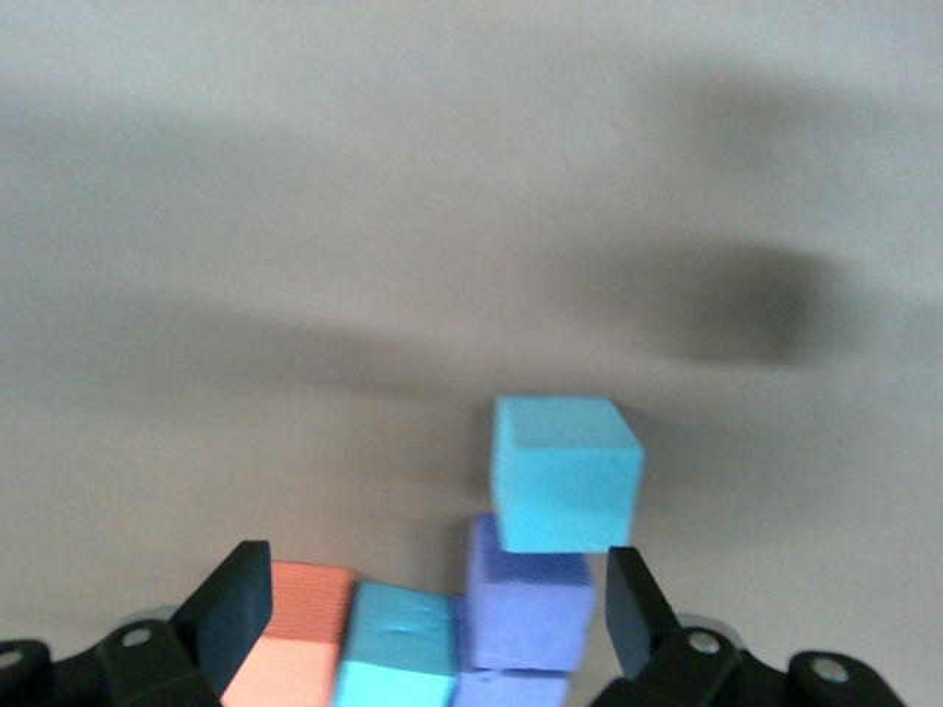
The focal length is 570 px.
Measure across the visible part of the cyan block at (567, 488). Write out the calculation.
Physical span: about 7.9 cm
Endpoints: (567, 396), (567, 551)
Span in the image = 551 - 396 = 155 px
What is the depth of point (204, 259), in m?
0.279
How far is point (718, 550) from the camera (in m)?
0.359
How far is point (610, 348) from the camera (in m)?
0.307
